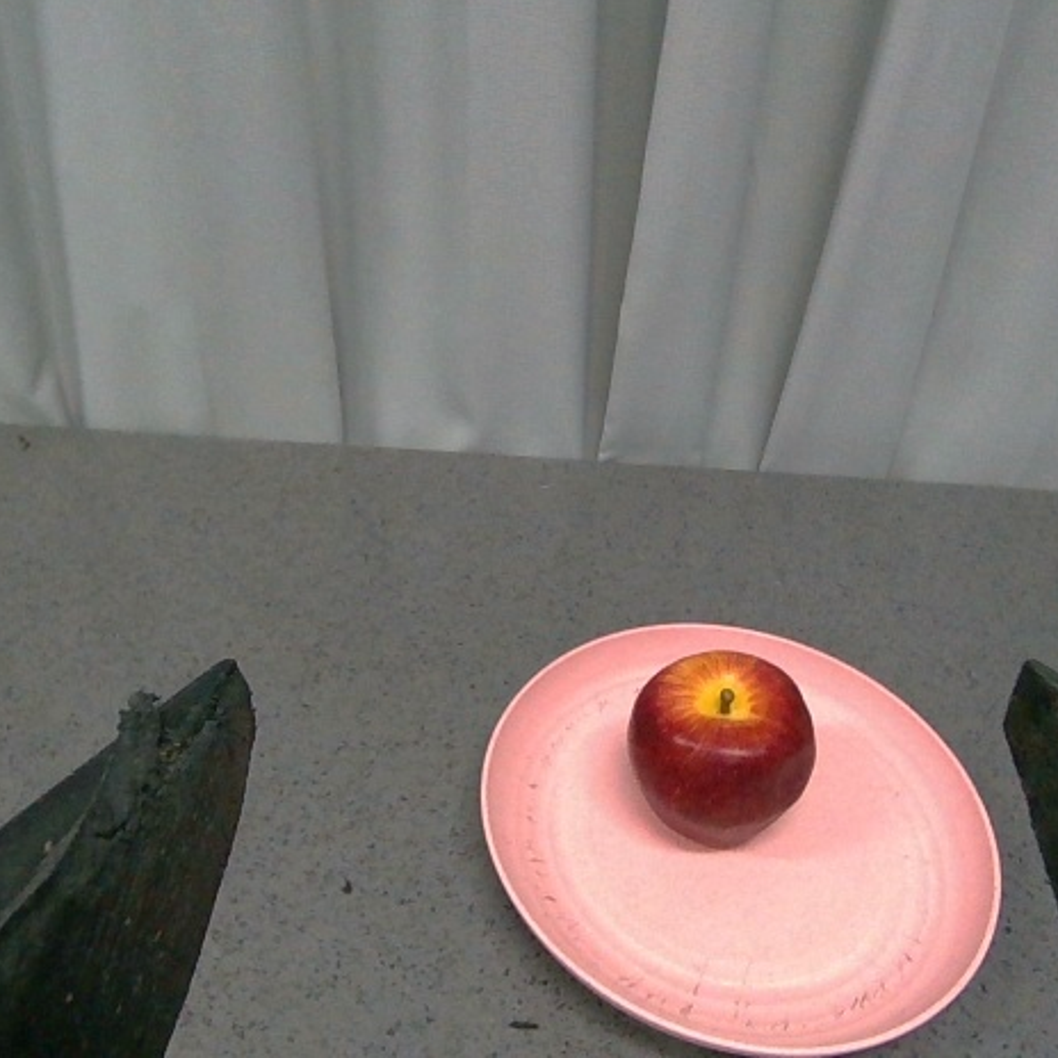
Q: Which side edge of the image is the plate located at (819, 938) not close to, right or left?
A: left
Q: If this photo were rotated 180 degrees, would the apple end up right of centre?
A: no
Q: To blur out the apple for privacy, which half of the image should I blur, left or right?
A: right
Q: Dragging the plate located at (819, 938) to the left in the image: toward the centre or away from the centre?
A: toward the centre
